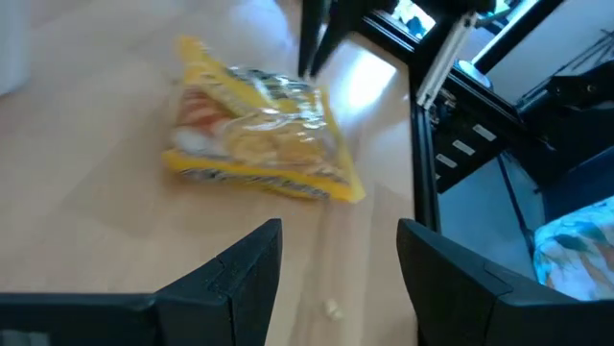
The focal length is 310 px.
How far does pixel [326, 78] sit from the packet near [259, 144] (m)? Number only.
0.194
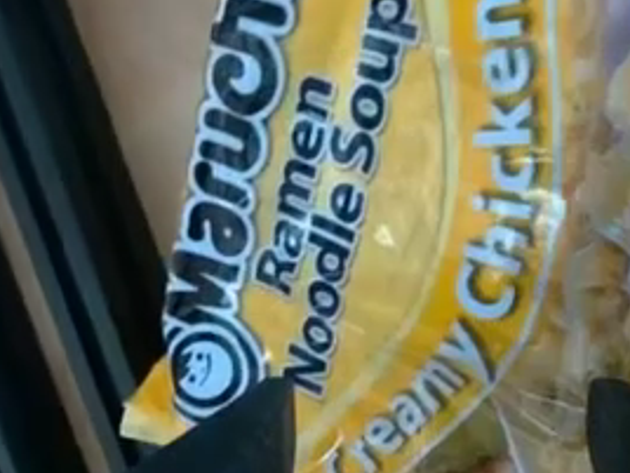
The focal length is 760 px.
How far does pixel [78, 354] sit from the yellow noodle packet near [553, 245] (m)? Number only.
0.119
